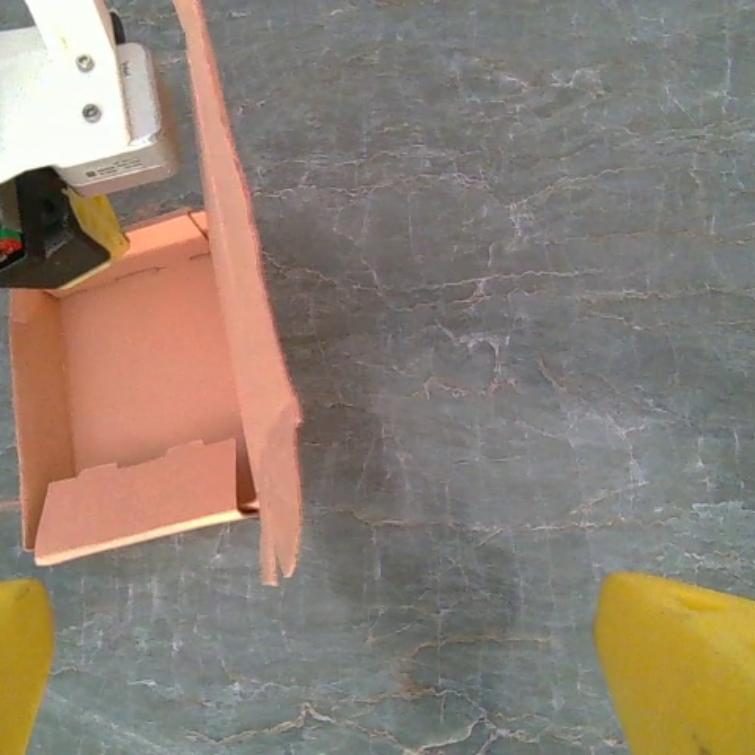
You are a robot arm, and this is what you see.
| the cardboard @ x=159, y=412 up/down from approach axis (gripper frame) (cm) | 8.9 down |
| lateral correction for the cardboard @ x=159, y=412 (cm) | 8.4 left |
